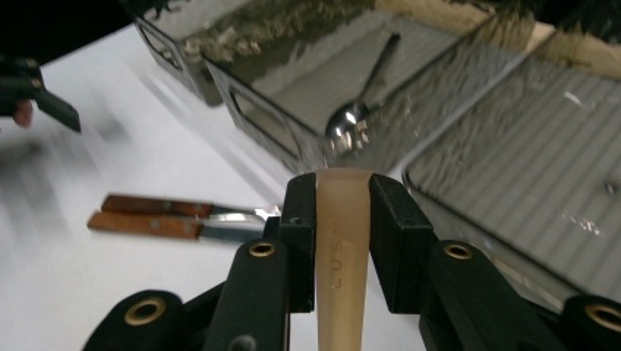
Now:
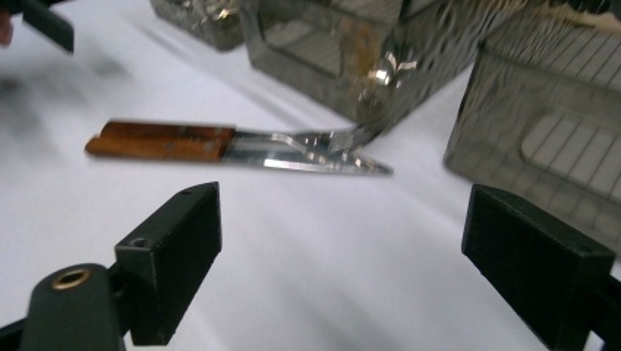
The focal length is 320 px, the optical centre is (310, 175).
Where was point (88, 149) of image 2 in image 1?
[90, 225]
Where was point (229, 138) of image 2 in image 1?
[205, 215]
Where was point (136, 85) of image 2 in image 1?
[135, 147]
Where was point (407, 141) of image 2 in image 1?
hidden
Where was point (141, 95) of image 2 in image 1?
[138, 159]
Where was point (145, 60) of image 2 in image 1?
[144, 118]
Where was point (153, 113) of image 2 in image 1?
[147, 180]
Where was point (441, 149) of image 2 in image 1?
hidden
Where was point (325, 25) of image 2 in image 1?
[280, 121]
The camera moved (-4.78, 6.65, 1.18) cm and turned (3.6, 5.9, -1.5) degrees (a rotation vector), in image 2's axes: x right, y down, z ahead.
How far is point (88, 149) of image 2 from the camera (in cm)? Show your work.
Match in image 1: (90, 225)
Lens distortion: small
Without the rotation = (90, 225) rotated by (-3.6, -5.9, 1.5) degrees = (33, 244)
Parallax in y = 244 - 149 = 95 px
Pixels from centre = 244 - 175 = 69 px
Depth = (focal length * move down - pixels from centre * move ahead) / parallax = (320 * 6.65 - 69 * 1.18) / 95 = (2128 - 81.42) / 95 = 2046.58 / 95 = 21.5 cm
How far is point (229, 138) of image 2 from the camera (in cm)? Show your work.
Match in image 1: (205, 215)
Lens distortion: small
Without the rotation = (205, 215) rotated by (-3.6, -5.9, 1.5) degrees = (164, 234)
Parallax in y = 234 - 138 = 96 px
Pixels from centre = 234 - 175 = 59 px
Depth = (focal length * move down - pixels from centre * move ahead) / parallax = (320 * 6.65 - 59 * 1.18) / 96 = (2128 - 69.62) / 96 = 2058.38 / 96 = 21.4 cm
